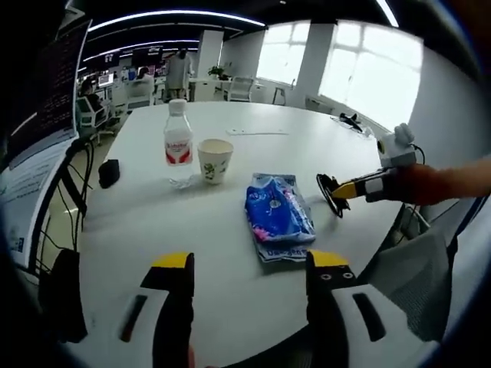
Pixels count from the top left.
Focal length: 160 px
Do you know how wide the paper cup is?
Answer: about 5.8 cm
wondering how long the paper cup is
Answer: about 9.7 cm
